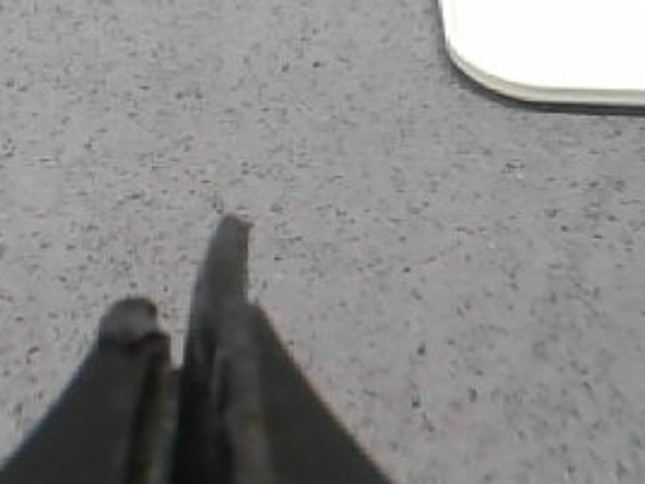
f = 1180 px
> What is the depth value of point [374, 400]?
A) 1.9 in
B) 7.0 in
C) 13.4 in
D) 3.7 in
C) 13.4 in
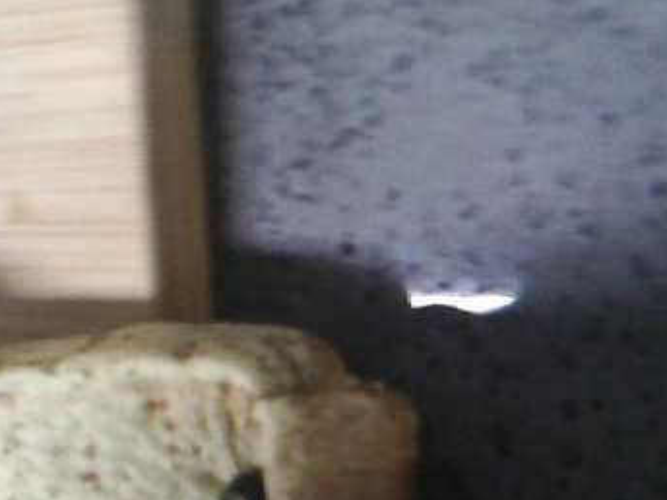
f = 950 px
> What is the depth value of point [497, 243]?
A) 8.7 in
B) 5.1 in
B) 5.1 in
